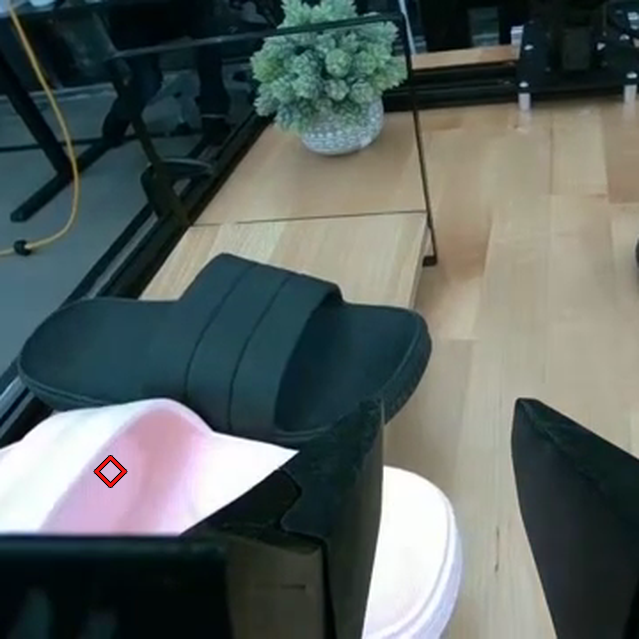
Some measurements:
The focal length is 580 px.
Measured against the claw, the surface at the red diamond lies left.
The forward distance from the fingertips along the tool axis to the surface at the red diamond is 0.10 m.
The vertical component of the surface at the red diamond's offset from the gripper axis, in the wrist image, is 0.08 m down.
